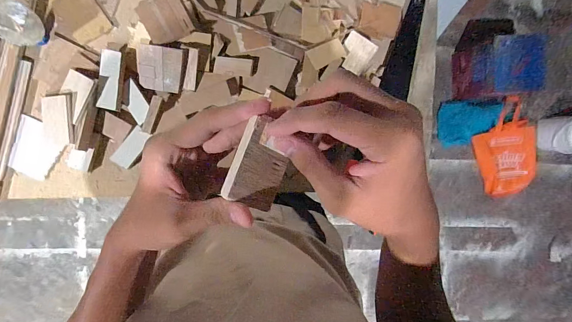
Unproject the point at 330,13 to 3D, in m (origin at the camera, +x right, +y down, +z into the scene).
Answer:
(0.088, -0.294, 0.603)

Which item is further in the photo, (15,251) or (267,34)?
(15,251)

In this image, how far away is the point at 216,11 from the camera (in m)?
0.58

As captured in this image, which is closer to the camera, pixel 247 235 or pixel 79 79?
pixel 247 235

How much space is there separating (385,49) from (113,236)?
2.063 feet

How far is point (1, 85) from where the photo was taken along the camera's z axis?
0.52 meters

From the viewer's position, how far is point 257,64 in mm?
599

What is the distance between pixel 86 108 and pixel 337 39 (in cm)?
49.1

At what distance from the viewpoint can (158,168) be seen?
218mm

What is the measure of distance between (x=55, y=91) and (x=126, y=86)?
126 mm

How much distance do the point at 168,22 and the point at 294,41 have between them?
241mm

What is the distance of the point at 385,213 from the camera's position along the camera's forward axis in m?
0.20

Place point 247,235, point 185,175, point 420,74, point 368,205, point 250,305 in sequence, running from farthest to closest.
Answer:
point 420,74 → point 247,235 → point 250,305 → point 185,175 → point 368,205

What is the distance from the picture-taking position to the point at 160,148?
0.21m

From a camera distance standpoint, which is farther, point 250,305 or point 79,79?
point 79,79

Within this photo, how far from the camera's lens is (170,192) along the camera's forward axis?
22.2 cm

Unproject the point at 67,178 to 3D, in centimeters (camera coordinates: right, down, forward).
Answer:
(-42.4, 3.5, 56.3)

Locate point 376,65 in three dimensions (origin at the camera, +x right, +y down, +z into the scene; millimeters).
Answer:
(199, -209, 669)

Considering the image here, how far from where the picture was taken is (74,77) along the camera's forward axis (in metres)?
0.53

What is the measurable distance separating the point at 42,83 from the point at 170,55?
24.9cm

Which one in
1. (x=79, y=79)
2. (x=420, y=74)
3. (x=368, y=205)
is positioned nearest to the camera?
(x=368, y=205)

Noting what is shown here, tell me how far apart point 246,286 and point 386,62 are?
0.57 m

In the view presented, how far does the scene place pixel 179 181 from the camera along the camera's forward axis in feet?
0.74
